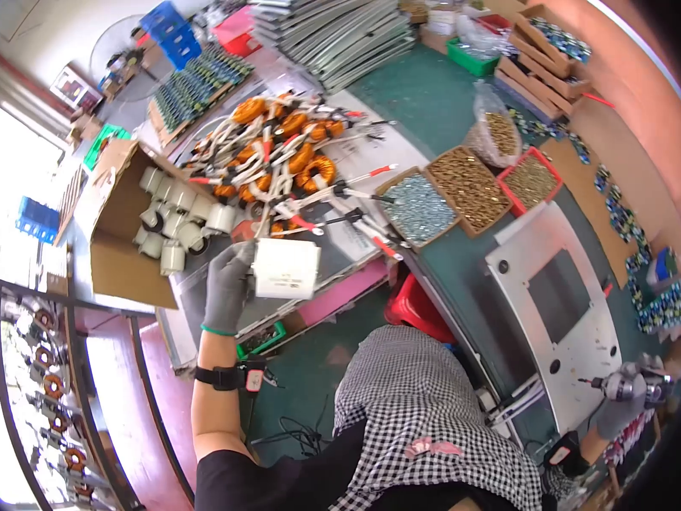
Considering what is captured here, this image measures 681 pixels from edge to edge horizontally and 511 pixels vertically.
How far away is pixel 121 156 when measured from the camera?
494mm

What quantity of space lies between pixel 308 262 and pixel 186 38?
3125mm

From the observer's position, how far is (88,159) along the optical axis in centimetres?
129.3

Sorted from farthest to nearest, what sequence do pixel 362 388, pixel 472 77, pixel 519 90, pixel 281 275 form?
pixel 472 77 > pixel 519 90 > pixel 362 388 > pixel 281 275

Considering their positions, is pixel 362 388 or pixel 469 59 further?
pixel 469 59

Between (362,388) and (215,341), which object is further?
(362,388)

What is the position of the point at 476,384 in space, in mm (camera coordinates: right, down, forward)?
(366, 338, 561)

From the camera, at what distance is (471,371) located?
1.946 feet

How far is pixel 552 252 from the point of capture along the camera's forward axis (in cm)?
39.4

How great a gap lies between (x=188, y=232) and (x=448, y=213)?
0.71m

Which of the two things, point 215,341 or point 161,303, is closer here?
point 215,341

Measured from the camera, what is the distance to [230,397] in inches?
12.34

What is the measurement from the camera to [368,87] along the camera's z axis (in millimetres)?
735

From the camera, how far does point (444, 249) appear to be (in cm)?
58.4

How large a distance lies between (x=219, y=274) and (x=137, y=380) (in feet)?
3.82

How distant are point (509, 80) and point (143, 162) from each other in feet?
4.21

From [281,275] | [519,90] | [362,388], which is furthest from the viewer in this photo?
[519,90]

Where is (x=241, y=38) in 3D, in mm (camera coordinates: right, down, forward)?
(-432, -1019, 849)

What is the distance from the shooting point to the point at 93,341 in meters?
0.98

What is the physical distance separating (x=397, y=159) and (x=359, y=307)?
0.82m

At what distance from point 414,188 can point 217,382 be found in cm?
58.6

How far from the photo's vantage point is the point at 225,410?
0.30 m

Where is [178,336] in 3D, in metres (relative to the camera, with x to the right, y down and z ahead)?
(-0.502, 0.264, 0.686)
